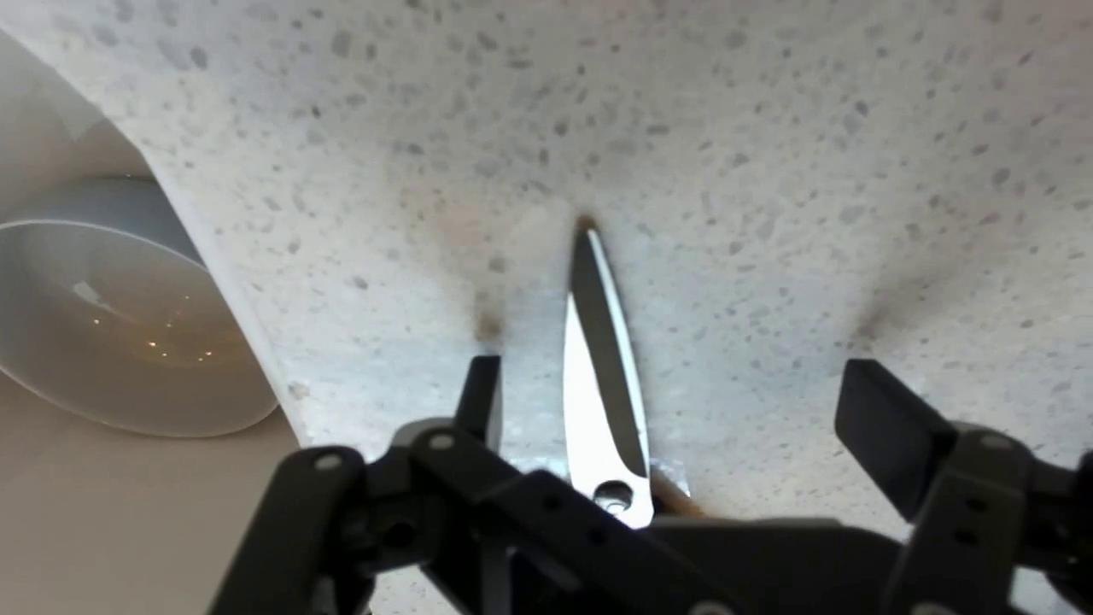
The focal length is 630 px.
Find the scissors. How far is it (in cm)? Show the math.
Location: (601, 376)
Edge pixels: (562, 382), (638, 375)
Span in pixels = √((638 − 562)² + (382 − 375)²) = 76 px
Real span ≈ 2.0 cm
Distance = focal length × real span / span in pixels = 630 × 2.0 / 76 = 16.6 cm
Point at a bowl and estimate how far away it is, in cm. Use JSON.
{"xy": [128, 316], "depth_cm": 42.1}
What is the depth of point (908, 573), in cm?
7.5
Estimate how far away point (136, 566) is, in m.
0.367
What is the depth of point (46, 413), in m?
0.416
